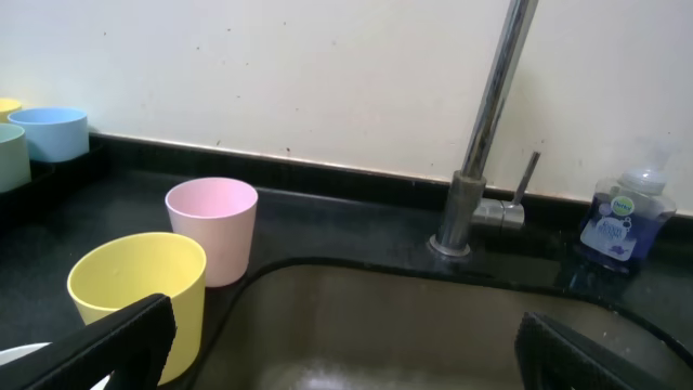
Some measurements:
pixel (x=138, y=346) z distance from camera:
0.081 meters.
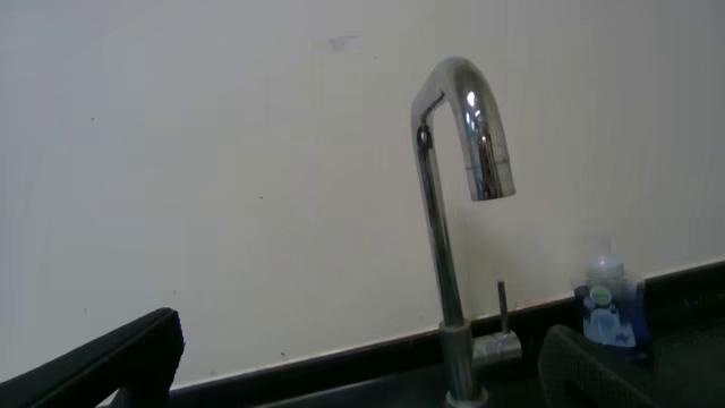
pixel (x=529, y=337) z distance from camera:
0.446 meters.
